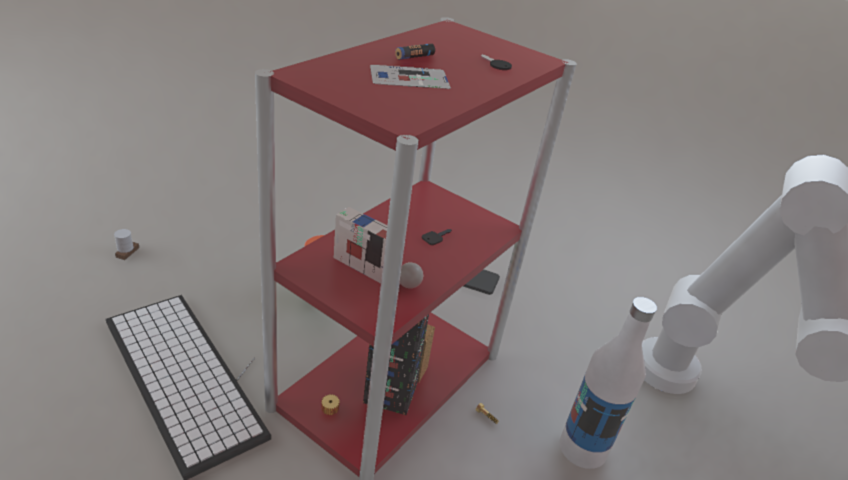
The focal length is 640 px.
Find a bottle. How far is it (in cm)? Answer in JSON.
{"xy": [607, 391], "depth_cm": 88.4}
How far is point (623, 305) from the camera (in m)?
1.312
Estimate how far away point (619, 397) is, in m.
0.884
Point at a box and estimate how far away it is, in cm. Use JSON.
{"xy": [360, 242], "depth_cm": 82.2}
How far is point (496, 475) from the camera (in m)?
0.949
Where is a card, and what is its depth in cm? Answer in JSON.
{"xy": [409, 76], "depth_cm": 72.2}
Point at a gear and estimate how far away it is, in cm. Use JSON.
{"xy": [330, 404], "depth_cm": 97.6}
